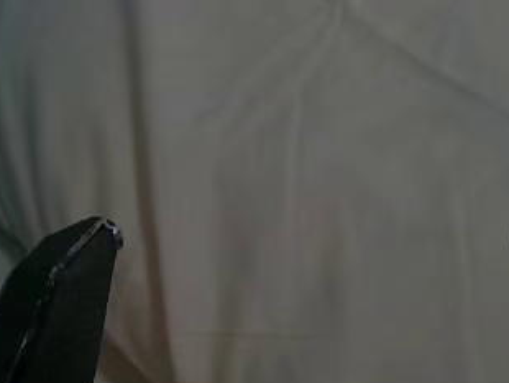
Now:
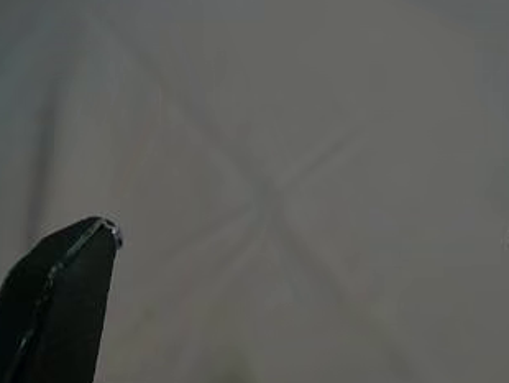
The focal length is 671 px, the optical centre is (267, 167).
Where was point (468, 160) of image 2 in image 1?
out of view
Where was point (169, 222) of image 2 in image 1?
[260, 30]
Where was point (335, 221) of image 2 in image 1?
[404, 7]
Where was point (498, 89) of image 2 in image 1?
out of view
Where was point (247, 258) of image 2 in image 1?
[336, 46]
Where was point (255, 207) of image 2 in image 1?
[332, 8]
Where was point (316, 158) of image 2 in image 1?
out of view
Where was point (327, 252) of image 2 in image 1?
[403, 30]
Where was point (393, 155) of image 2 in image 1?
out of view
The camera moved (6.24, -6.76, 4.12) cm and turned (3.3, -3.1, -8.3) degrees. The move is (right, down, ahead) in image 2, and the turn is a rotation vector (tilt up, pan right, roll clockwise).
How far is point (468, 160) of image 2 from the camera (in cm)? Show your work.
Same point in image 1: out of view, so can't triangulate
Depth ≈ 29.9 cm
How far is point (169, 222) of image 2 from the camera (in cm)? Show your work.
Same point in image 1: (260, 30)
Lens distortion: small
With the camera's turn undone = (260, 30) rotated by (-3.3, 3.1, 8.3) degrees = (313, 73)
Disparity in y = 73 − 222 = -149 px
Pixels from centre = 73 − 167 = -94 px
Depth = (focal length × move down − pixels from centre × move ahead) / disparity = (671 × (-6.76) − (-94) × 4.12) / (-149) = (-4535.96 − (-387.28)) / (-149) = -4148.68 / (-149) = 27.8 cm
